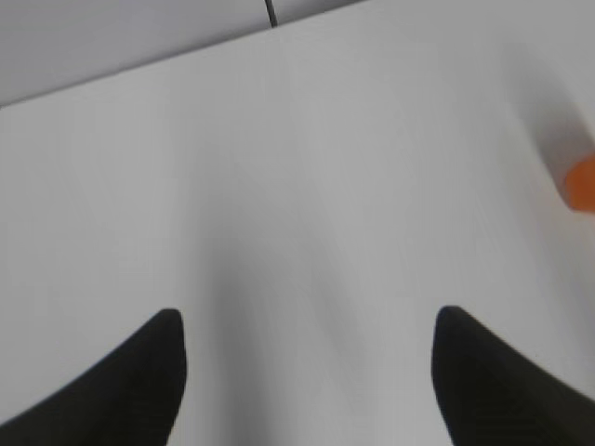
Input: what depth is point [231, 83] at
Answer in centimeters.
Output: The depth is 52.9 centimeters.
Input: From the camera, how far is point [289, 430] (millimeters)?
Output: Maybe 396 millimeters.
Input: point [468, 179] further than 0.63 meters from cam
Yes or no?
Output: No.
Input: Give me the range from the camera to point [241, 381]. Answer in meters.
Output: I'd say 0.416 meters.
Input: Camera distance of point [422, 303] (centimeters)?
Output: About 41.2 centimeters from the camera.
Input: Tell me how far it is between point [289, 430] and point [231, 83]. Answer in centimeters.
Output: The distance is about 36.9 centimeters.
